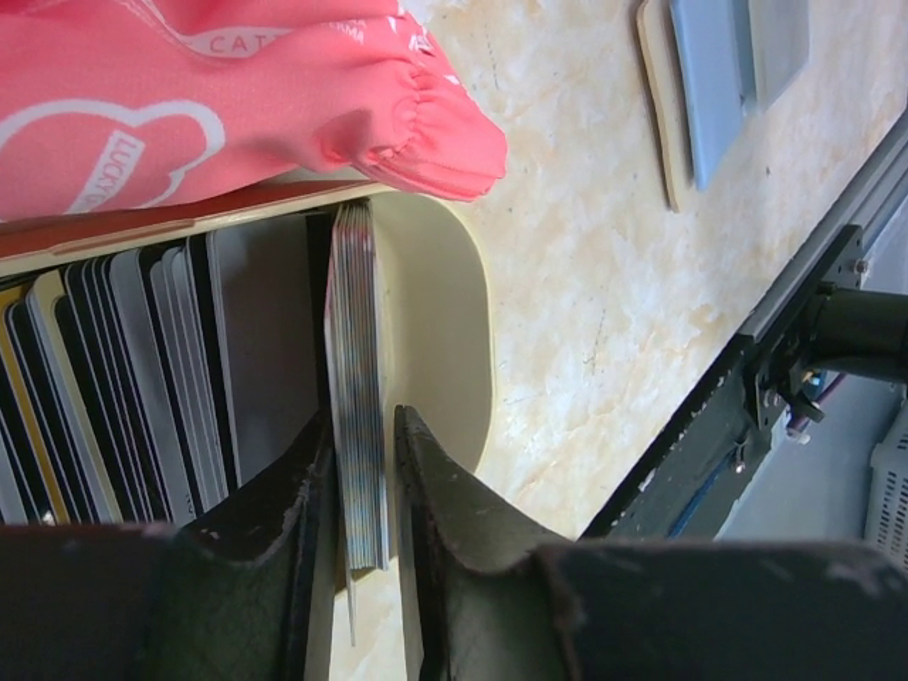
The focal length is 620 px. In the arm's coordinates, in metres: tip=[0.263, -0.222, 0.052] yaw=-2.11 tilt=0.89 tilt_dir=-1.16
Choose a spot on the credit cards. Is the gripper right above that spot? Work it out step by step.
Credit cards: at (40, 369)
Going straight down, the gripper lands at: (277, 381)
Error right in the picture ≈ -0.068 m
Error up in the picture ≈ 0.020 m
Picture right, in the arm's axes = (cos(yaw), sin(yaw)) = (cos(-2.11), sin(-2.11)) = (-0.513, -0.858)
Picture up, in the arm's axes = (-sin(yaw), cos(yaw)) = (0.858, -0.513)
Move = error right × picture right + error up × picture up = -0.068 × (-0.513, -0.858) + 0.020 × (0.858, -0.513) = (0.052, 0.048) m
Goal = tip + move = (0.263, -0.222) + (0.052, 0.048) = (0.315, -0.174) m
Length of the move = √(0.052² + 0.048²) = 0.071 m
Lined up (within 0.02 m)? 0.071 ≥ 0.02, so no
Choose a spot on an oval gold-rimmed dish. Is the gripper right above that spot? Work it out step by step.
Oval gold-rimmed dish: at (451, 325)
Going straight down, the gripper lands at: (277, 381)
Error right in the picture ≈ 0.040 m
Error up in the picture ≈ 0.018 m
Picture right, in the arm's axes = (cos(yaw), sin(yaw)) = (cos(-2.11), sin(-2.11)) = (-0.513, -0.858)
Picture up, in the arm's axes = (-sin(yaw), cos(yaw)) = (0.858, -0.513)
Move = error right × picture right + error up × picture up = 0.040 × (-0.513, -0.858) + 0.018 × (0.858, -0.513) = (-0.005, -0.044) m
Goal = tip + move = (0.263, -0.222) + (-0.005, -0.044) = (0.258, -0.266) m
Length of the move = √((-0.005)² + (-0.044)²) = 0.044 m
Lined up (within 0.02 m)? 0.044 ≥ 0.02, so no
